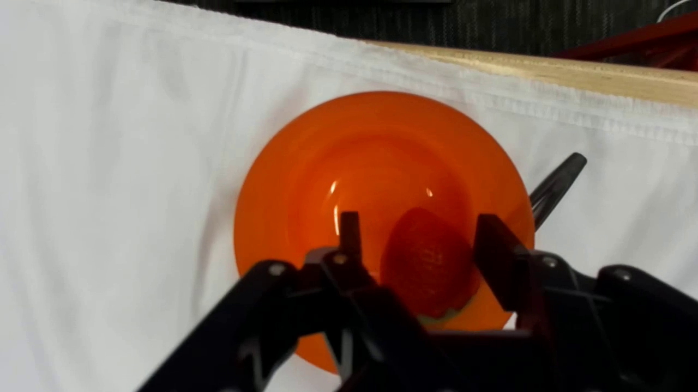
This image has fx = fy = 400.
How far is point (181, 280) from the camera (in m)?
0.218
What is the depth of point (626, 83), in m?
0.193
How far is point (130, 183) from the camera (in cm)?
21.2
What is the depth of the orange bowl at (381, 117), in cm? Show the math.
True span ≈ 12.2 cm
Edges: (234, 217), (507, 156)
Span in the image = √((507 - 234)² + (217 - 156)²) = 280 px
Distance from the camera = focal length × true span / span in the image = 400 × 12.2 / 280 = 17.4 cm
